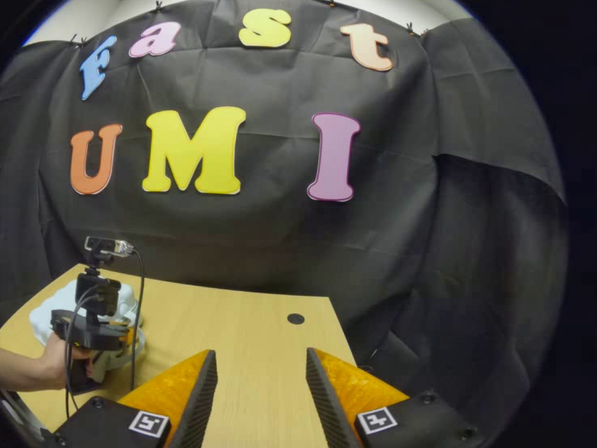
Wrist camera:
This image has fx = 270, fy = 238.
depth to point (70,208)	72 centimetres
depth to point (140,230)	81 centimetres
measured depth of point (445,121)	84 centimetres
